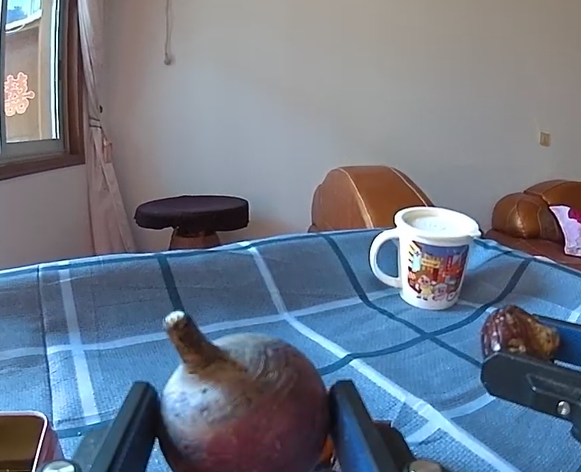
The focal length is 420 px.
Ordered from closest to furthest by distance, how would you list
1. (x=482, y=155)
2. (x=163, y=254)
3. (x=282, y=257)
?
(x=163, y=254) → (x=282, y=257) → (x=482, y=155)

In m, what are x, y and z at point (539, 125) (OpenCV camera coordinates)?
(1.722, -0.797, 2.439)

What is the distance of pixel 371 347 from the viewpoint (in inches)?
14.33

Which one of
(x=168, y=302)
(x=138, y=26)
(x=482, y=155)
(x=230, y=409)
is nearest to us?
(x=230, y=409)

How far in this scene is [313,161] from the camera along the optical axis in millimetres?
2495

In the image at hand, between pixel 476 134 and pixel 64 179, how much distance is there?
2.456m

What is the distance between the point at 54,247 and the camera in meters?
1.843

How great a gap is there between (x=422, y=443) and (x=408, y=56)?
8.329 feet

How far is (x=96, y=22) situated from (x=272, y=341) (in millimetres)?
2422

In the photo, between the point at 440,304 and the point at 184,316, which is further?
the point at 440,304

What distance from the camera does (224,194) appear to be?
99.37 inches

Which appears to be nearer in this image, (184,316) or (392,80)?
(184,316)

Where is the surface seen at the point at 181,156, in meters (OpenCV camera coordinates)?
(-0.656, -0.494, 2.464)

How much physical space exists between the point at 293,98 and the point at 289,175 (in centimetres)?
46.7

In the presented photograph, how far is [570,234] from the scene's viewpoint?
197.4 centimetres

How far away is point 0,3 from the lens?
1.293 meters

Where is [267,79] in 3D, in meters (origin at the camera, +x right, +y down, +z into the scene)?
(-0.120, -0.939, 2.381)

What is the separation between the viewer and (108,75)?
2321mm

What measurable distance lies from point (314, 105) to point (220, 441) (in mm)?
2479

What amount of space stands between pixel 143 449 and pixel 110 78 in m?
2.700

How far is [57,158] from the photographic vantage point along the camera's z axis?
1.863m

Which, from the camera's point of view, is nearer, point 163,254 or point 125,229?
point 163,254

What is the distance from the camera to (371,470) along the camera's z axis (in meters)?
0.075
